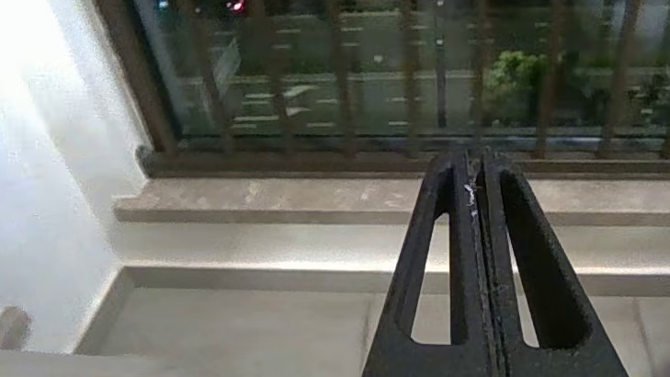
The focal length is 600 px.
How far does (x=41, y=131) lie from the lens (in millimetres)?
1217

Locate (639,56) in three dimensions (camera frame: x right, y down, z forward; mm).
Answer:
(548, -240, 1018)

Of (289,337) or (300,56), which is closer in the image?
(300,56)

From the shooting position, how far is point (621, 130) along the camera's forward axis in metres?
1.130

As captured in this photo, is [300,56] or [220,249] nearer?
[300,56]

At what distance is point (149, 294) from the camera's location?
148.1 centimetres

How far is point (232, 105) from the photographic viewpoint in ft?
4.112

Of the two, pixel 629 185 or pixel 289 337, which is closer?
pixel 629 185

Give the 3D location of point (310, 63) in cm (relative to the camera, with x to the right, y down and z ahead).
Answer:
(-4.1, -23.4, 114.1)

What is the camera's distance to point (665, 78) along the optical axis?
40.77 inches

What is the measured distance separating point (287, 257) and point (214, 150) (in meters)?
0.283

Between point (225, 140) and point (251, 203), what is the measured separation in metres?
0.139

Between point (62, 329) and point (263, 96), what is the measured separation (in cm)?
62.0

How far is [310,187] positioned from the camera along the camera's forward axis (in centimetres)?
126.5

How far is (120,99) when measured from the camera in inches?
49.19

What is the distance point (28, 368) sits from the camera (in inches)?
20.27

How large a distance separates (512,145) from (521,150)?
0.021 metres

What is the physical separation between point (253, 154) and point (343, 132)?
19.8 cm

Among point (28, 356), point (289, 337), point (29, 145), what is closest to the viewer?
point (28, 356)

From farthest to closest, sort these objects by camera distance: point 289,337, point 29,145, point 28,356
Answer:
point 289,337
point 29,145
point 28,356

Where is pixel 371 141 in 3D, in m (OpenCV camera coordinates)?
(0.080, -0.099, 1.239)

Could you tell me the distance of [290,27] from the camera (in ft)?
3.596

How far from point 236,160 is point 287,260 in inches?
10.13
